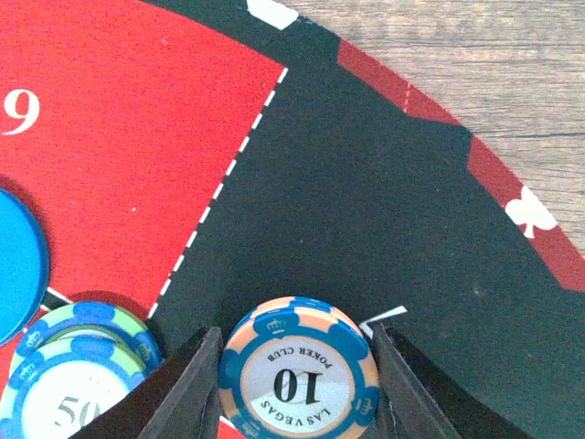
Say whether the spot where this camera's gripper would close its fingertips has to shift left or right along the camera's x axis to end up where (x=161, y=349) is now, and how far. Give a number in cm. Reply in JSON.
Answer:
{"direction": "left", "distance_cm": 3.8}

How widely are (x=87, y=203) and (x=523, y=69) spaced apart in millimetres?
134

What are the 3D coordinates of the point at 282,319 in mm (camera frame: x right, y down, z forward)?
(-2, 24, 85)

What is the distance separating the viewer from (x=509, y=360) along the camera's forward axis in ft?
0.338

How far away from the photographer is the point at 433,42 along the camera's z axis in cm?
10.6

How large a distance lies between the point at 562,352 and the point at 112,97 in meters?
0.150

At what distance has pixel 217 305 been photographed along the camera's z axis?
100 mm

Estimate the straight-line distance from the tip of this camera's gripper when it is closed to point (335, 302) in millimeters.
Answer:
17

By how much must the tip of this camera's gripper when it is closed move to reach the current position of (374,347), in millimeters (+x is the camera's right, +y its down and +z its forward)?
(20, -1, -3)

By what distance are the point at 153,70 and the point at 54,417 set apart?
9.7 cm

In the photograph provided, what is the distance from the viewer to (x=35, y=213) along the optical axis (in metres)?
0.098

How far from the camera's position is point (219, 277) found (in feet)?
0.328

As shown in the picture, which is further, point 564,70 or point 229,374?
point 564,70

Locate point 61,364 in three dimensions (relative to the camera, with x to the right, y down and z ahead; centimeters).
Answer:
(-5.9, 3.8, 9.2)

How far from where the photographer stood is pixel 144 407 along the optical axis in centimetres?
5.6

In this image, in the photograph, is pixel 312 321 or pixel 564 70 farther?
pixel 564 70

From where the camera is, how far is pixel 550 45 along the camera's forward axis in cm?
10.8

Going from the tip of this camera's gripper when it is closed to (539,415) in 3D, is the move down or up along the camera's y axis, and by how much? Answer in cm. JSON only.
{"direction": "down", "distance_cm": 2.3}

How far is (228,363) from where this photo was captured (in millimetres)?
87

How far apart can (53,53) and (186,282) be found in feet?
0.245

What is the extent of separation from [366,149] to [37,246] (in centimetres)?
9.5

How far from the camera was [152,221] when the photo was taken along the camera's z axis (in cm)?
10.0

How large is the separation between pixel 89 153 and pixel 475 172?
111 millimetres

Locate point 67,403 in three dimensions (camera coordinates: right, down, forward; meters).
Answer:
(-0.058, 0.048, 0.091)
